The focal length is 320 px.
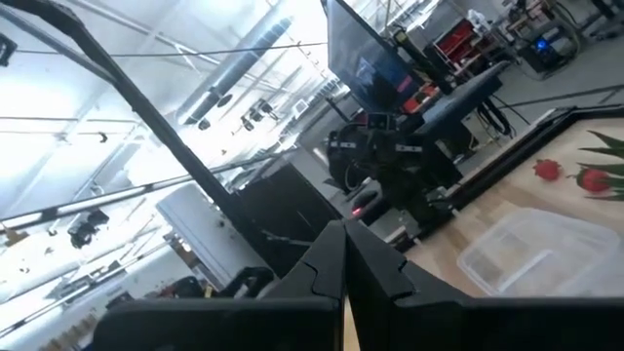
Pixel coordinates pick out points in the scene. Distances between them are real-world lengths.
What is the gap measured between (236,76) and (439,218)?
3.738 metres

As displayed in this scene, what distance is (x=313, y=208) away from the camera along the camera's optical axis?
554.9cm

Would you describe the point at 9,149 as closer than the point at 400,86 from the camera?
No

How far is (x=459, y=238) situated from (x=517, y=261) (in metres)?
0.175

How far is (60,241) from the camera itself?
156.92 inches

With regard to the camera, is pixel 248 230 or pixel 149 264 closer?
pixel 248 230

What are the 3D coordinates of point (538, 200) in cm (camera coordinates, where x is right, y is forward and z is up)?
(37.1, 51.8, -3.8)

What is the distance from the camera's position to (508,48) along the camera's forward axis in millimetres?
4453

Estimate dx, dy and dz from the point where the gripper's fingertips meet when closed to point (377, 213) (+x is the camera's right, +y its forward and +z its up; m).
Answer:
(0.221, 1.038, -0.110)

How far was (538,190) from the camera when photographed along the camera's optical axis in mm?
543

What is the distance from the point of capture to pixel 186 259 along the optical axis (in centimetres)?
462.8

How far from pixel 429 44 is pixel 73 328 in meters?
6.013

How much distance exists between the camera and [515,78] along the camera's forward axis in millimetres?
5140

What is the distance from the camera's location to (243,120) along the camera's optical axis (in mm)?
4628

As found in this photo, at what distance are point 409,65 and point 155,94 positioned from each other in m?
3.329

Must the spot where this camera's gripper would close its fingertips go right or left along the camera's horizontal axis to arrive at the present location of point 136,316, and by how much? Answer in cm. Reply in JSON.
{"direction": "left", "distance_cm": 3.0}

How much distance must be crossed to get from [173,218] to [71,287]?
1.531 metres

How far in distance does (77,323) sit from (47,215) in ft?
6.273

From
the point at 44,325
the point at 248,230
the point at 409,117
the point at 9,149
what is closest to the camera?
the point at 248,230

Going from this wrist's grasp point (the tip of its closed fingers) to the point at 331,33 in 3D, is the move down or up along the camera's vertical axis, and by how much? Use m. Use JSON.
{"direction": "up", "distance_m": 0.592}

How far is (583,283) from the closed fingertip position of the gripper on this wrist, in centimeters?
29.1

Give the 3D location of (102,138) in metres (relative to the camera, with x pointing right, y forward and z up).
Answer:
(-2.382, 3.551, 0.434)

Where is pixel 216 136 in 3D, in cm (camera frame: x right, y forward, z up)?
(-138.9, 454.5, 57.9)

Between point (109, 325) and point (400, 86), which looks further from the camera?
point (400, 86)

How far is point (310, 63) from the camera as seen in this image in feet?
15.100

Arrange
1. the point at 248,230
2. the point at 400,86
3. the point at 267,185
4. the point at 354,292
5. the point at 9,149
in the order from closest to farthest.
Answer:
the point at 354,292 → the point at 248,230 → the point at 400,86 → the point at 9,149 → the point at 267,185

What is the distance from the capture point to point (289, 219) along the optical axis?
520.3 cm
